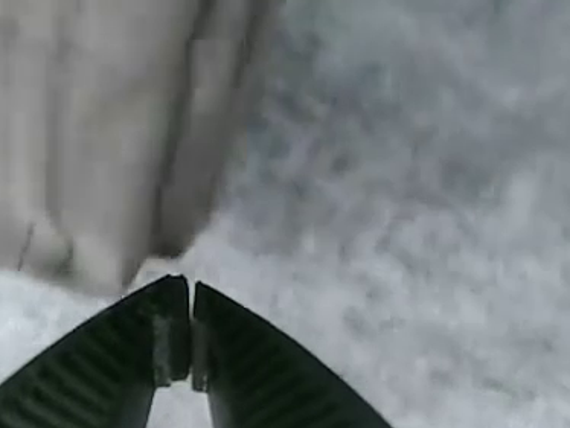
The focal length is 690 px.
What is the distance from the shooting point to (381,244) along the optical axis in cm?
12.5

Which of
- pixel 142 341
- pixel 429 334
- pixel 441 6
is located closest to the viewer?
pixel 441 6

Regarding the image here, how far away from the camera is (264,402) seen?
0.333 feet

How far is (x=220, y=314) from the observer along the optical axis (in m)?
0.124

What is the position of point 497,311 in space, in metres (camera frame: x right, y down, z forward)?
(0.039, 0.018, 0.132)

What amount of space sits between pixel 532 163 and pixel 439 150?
0.54 inches

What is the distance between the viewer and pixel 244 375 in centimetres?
10.8

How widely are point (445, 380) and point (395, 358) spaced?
0.012 meters

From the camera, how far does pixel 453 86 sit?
0.100 meters

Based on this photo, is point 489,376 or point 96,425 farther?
point 489,376

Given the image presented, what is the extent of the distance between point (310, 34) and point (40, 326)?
105 mm

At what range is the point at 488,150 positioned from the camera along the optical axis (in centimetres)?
10.7

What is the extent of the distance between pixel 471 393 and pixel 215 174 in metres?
0.076

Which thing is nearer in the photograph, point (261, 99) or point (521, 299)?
point (261, 99)

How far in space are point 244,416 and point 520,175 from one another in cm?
5.5

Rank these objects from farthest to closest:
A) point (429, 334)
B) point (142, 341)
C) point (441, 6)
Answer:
1. point (429, 334)
2. point (142, 341)
3. point (441, 6)

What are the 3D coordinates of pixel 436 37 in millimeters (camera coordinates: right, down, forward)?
(21, -24, 95)

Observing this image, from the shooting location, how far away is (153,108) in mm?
103

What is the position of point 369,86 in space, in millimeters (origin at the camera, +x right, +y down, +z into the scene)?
(12, -19, 102)

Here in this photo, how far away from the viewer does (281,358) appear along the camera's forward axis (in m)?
0.111

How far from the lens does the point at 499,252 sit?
0.121m

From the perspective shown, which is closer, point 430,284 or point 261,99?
point 261,99

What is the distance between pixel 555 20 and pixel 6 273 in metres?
0.120
